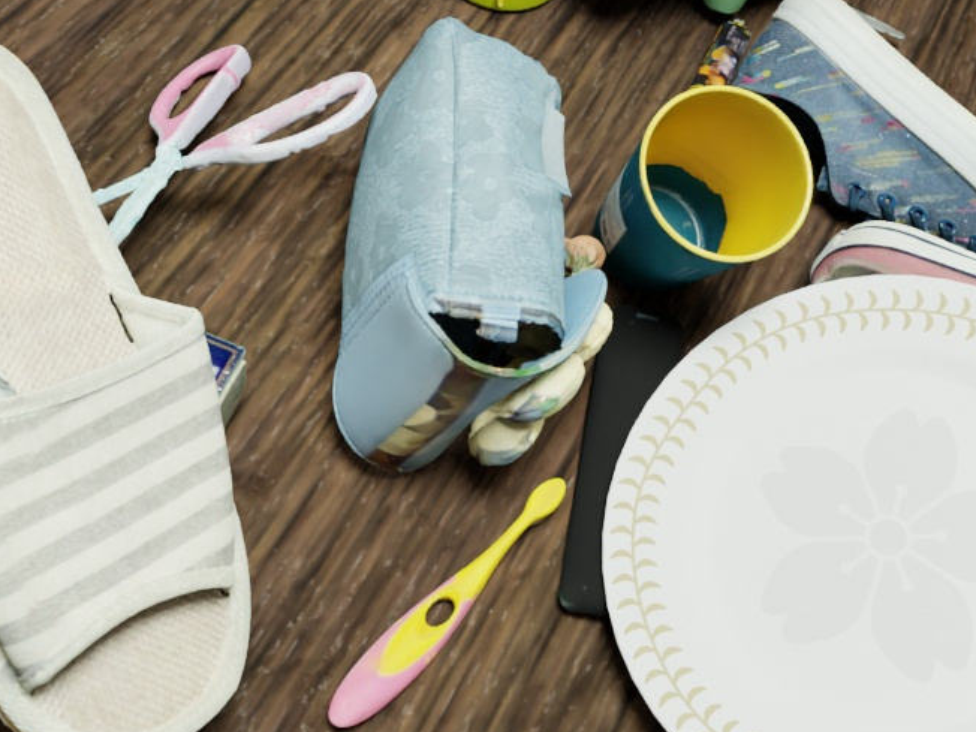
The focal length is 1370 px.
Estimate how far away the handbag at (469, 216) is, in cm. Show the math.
Edge pixels: (455, 18), (415, 470)
True size parallel to the image plane ≈ 20.2 cm
Size in the image = √((455 − 415)² + (470 − 18)²) = 454 px
Distance = focal length × true size / size in the image = 1370 × 20.2 / 454 = 61.0 cm
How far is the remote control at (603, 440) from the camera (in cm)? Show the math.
Edge pixels: (653, 316), (566, 613)
True size parallel to the image plane ≈ 14.0 cm
Size in the image = √((653 − 566)² + (613 − 316)²) = 309 px
Distance = focal length × true size / size in the image = 1370 × 14.0 / 309 = 62.1 cm
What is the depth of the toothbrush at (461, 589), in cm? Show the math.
Edge pixels: (566, 486), (330, 723)
True size parallel to the image plane ≈ 13.8 cm
Size in the image = √((566 − 330)² + (723 − 486)²) = 334 px
Distance = focal length × true size / size in the image = 1370 × 13.8 / 334 = 56.6 cm
